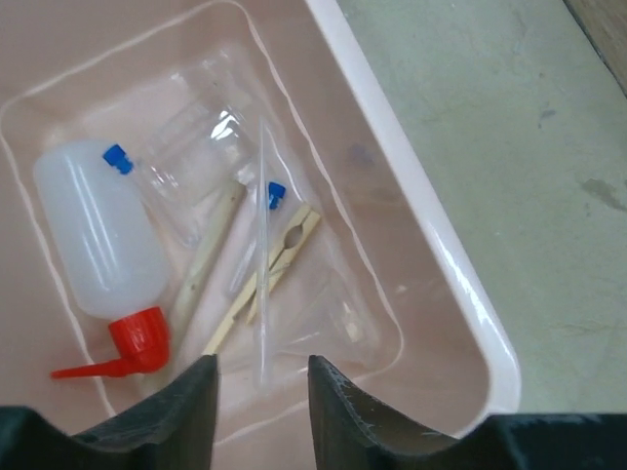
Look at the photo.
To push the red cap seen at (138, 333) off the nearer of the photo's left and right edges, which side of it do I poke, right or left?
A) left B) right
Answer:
B) right
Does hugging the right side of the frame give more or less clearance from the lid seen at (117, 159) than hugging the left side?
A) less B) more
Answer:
B) more
